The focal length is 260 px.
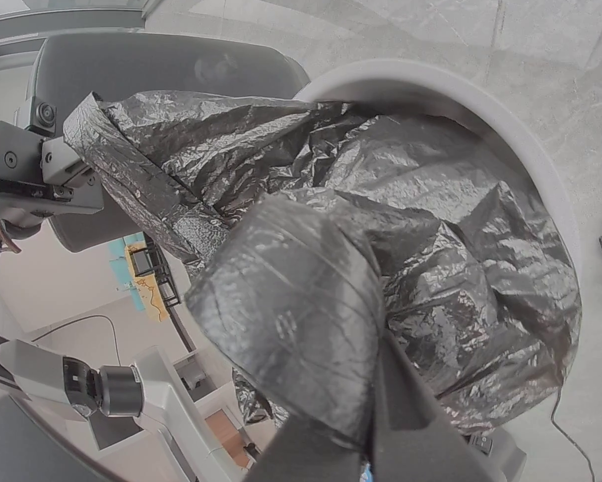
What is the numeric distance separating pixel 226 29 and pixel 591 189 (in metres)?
0.94

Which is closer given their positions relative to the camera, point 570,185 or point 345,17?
point 570,185

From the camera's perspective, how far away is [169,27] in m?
1.06

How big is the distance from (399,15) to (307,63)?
0.21m

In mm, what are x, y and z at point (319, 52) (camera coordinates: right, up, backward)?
(20, 346, -401)

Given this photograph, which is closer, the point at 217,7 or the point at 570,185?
the point at 570,185

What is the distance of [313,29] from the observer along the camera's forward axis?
390 mm

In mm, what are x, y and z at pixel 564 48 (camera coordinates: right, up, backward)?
(281, 204, -133)

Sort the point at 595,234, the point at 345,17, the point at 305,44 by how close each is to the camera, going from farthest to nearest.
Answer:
1. the point at 305,44
2. the point at 345,17
3. the point at 595,234

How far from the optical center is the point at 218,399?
13.166ft

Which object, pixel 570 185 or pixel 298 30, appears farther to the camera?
pixel 298 30

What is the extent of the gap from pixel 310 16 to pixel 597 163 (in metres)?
0.53

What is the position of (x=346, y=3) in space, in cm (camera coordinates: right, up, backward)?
(5.7, 40.1, -32.0)

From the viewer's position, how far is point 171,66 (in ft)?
0.91

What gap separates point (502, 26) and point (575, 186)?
21.9 cm

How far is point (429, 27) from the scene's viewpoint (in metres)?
0.24

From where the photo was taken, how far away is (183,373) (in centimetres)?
478.5

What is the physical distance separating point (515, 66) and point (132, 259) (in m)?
3.42

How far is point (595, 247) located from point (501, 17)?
0.31m

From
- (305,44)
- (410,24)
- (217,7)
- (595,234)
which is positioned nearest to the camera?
(595,234)

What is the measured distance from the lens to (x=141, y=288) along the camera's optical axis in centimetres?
265.4

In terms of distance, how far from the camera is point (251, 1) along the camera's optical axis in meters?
0.50

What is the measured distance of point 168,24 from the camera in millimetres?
1068
